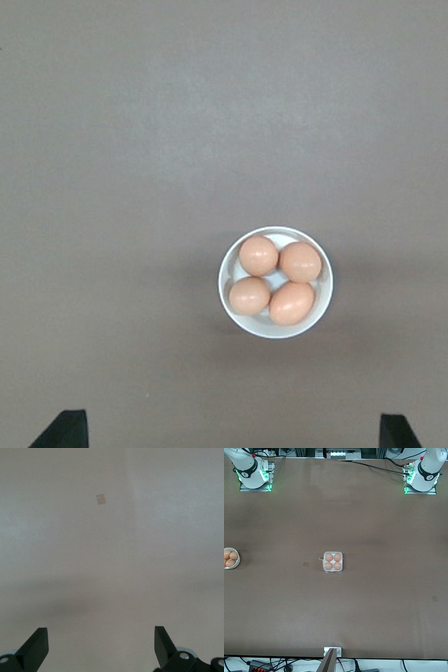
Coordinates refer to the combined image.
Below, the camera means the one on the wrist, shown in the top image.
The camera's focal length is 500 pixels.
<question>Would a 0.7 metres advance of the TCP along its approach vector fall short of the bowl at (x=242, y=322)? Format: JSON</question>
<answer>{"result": false}</answer>
